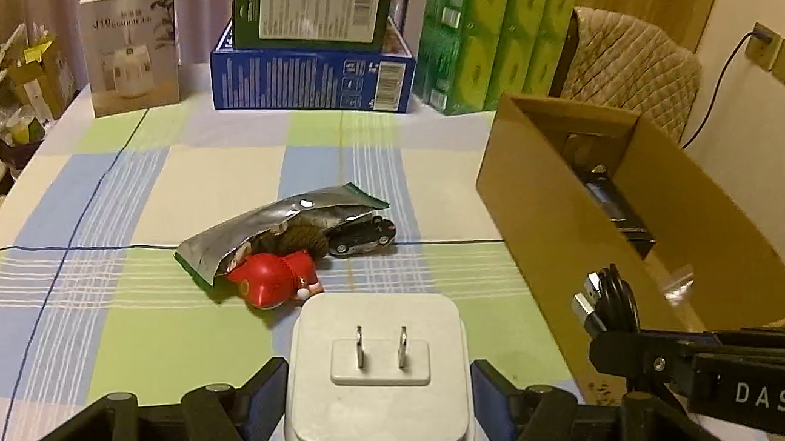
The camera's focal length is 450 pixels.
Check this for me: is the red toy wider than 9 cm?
No.
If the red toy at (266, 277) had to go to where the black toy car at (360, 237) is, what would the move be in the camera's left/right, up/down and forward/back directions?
7 cm to the right, 4 cm up, 8 cm forward.
